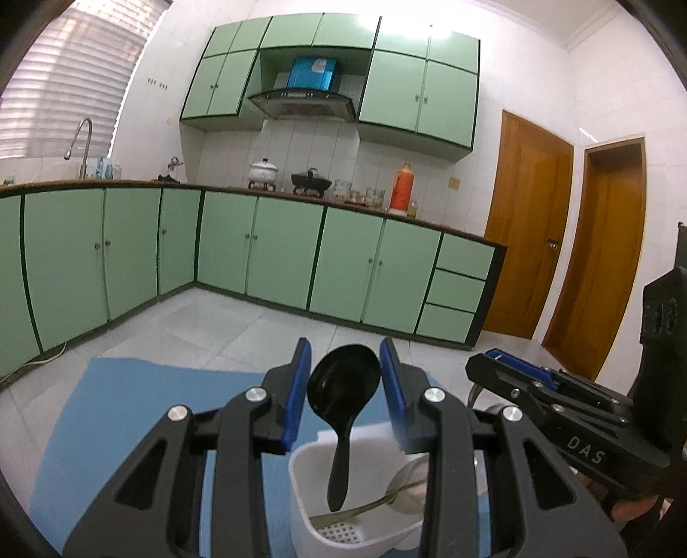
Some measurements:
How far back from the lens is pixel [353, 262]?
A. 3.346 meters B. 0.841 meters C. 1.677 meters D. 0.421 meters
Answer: C. 1.677 meters
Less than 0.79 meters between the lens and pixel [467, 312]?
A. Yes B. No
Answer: B. No
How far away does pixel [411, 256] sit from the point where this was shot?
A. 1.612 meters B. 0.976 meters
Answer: A. 1.612 meters
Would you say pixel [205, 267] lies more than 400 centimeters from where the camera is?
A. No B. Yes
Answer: A. No
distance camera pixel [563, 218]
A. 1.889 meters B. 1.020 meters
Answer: A. 1.889 meters
